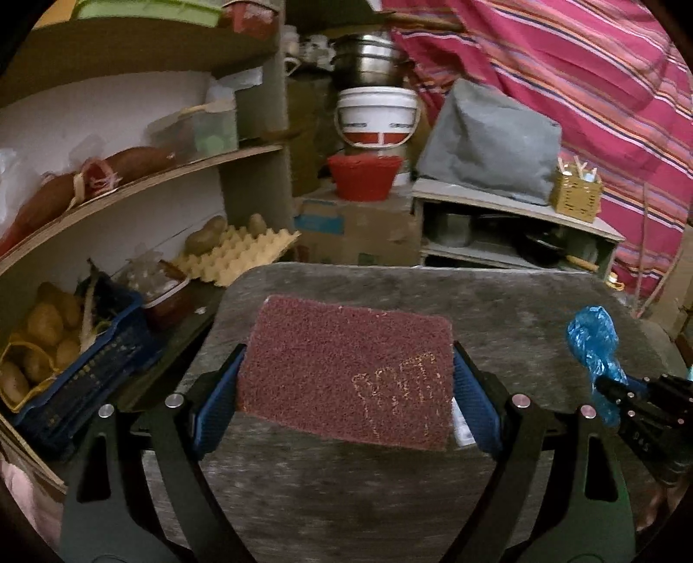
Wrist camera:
Measured from the camera, the closer of point (215, 85) and point (153, 434) is point (153, 434).
As the crow flies, point (405, 186) to point (439, 297) is 65.2 cm.
Of point (439, 297) and point (453, 172), the lower depth value goes to point (439, 297).
The estimated distance from point (147, 158) to point (215, 85) is 37.1 cm.
